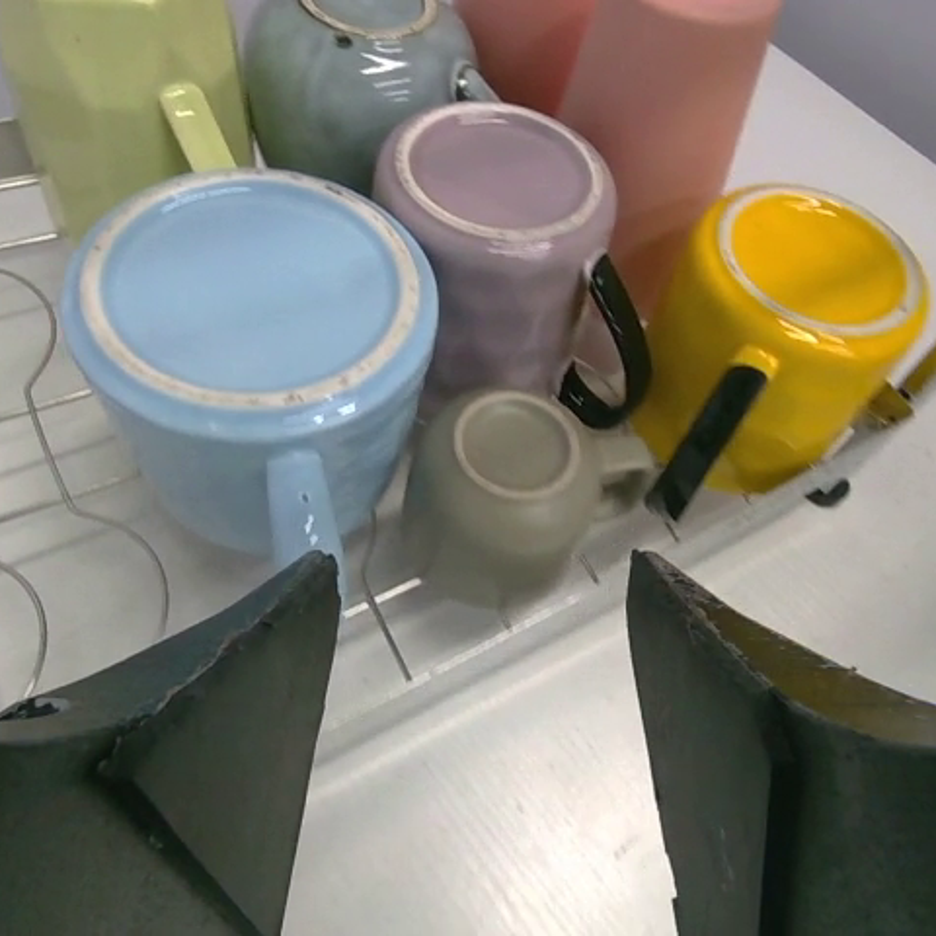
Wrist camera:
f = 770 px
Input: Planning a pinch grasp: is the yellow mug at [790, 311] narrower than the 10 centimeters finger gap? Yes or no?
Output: Yes
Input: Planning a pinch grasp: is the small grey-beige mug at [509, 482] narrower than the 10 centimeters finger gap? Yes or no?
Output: Yes
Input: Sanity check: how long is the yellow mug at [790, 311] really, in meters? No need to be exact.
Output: 0.12
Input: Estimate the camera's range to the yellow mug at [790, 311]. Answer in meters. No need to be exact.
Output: 0.24
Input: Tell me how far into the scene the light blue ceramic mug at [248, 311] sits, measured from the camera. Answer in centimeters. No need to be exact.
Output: 21
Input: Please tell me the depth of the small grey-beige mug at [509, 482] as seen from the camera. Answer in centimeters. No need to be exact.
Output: 23
